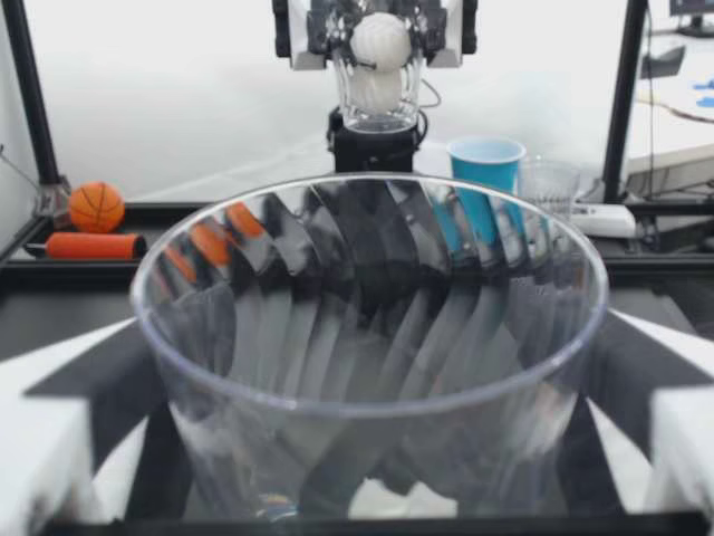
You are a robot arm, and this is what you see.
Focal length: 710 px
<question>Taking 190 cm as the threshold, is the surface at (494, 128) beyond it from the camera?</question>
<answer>no</answer>
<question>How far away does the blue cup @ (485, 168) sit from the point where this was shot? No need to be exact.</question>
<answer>82 cm</answer>
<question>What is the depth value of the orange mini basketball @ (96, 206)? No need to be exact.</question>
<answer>88 cm</answer>
